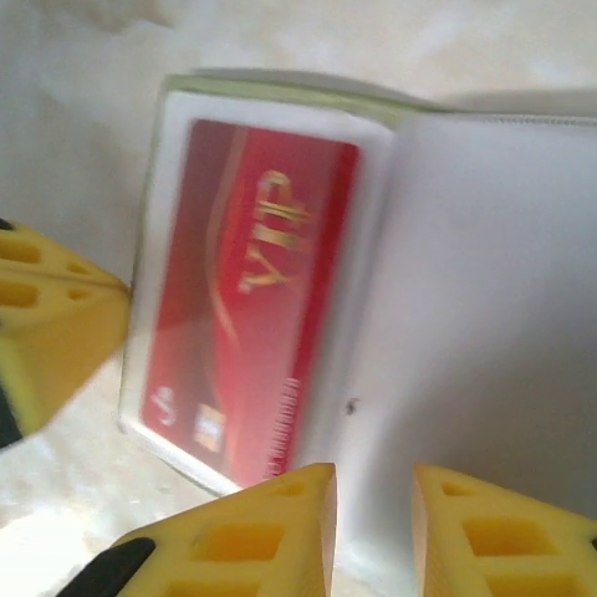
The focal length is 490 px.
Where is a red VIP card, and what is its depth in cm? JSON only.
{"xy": [265, 193], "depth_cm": 11.4}
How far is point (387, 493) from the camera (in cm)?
10.2
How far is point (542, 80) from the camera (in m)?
0.10
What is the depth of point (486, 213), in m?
0.09
